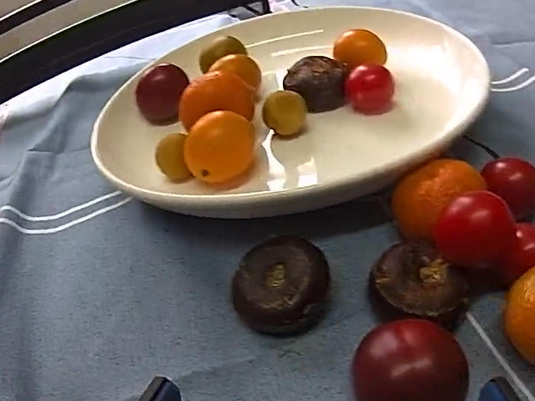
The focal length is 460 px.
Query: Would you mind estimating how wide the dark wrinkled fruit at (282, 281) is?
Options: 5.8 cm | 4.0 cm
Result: 4.0 cm
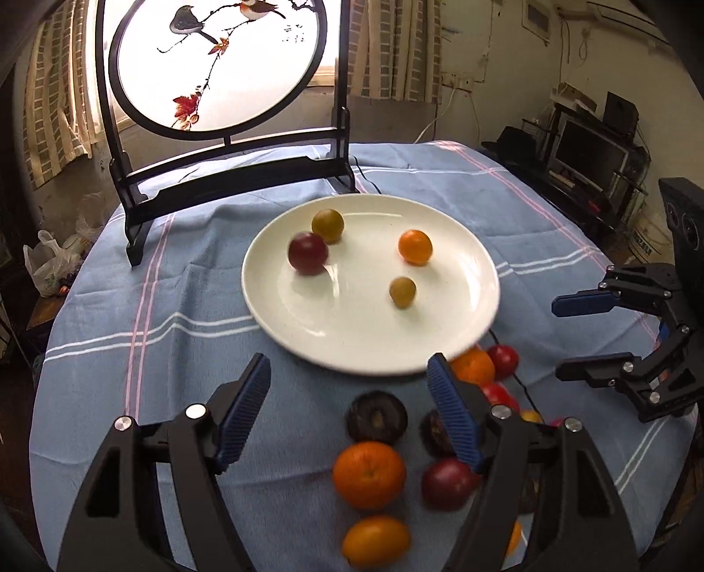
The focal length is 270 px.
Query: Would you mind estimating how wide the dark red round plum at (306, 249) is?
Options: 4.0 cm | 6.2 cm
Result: 4.0 cm
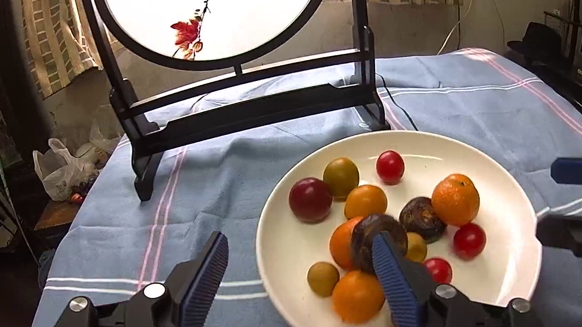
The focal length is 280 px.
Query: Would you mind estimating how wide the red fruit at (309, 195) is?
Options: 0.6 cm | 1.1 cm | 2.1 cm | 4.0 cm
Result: 4.0 cm
